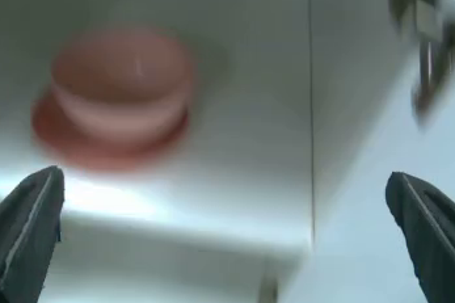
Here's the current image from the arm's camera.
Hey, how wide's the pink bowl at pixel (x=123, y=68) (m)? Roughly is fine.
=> 0.14 metres
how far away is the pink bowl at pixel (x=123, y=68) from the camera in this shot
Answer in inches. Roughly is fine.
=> 19 inches
